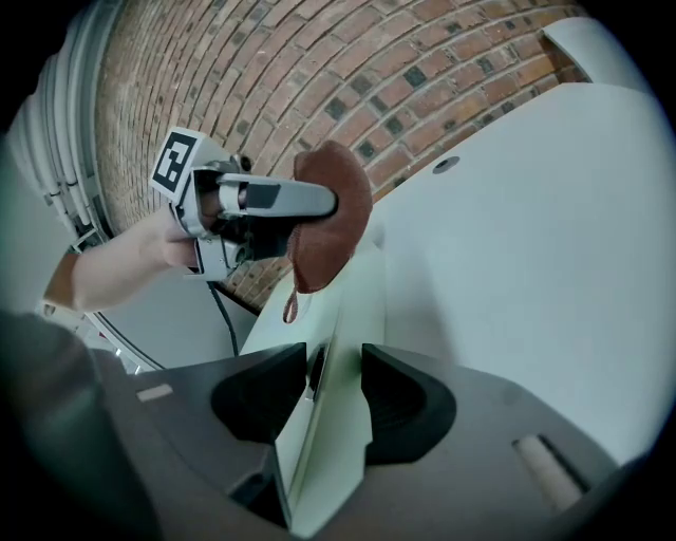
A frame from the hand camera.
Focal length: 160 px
Query: Given 20 cm, is the cloth at (350, 217) nearer the camera than that? (yes/no)
Result: Yes.
Query: Which of the board at (349, 318) and the spot at pixel (364, 131) is at the greater distance from the camera?
Result: spot at pixel (364, 131)
Query: depth from camera for the spot at pixel (320, 348)
(Unit: centimetres) Roughly is fine. Digits only.
Result: 11
